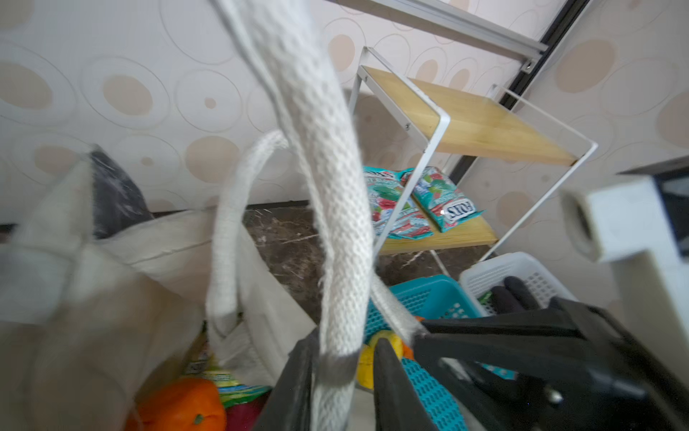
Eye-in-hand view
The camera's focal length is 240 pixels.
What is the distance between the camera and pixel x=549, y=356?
It's about 10.5 centimetres away.
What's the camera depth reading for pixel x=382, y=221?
Estimated at 36.3 centimetres.
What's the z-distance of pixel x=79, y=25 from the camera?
Approximately 30.3 centimetres.
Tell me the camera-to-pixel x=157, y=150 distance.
Maybe 43.7 centimetres.
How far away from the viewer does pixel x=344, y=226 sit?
Maybe 6.8 centimetres.
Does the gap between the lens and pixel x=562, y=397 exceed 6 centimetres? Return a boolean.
true
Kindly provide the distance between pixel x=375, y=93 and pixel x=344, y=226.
That's roughly 30.4 centimetres.
